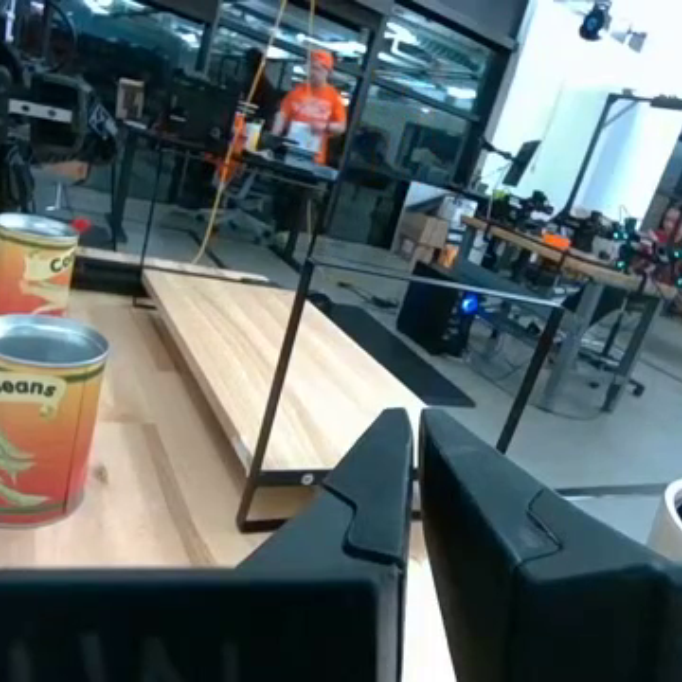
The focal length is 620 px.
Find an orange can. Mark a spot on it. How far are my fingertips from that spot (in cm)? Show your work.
Where the fingertips would meet: pixel (429, 444), depth ≈ 10.9 cm
Orange can: pixel (31, 417), depth ≈ 31.0 cm
Ahead = object depth - fingertip depth = 31.0 - 10.9 = 20.1 cm
Right of the fingertips ≈ -18.0 cm
Down from the fingertips ≈ 2.1 cm
Total distance = sqrt(ahead^2 + right^2 + down^2) = sqrt(20.1^2 + (-18.0)^2 + 2.1^2) = 27.1 cm
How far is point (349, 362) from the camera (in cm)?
60.5
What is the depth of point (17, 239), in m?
0.50
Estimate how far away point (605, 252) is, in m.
3.38
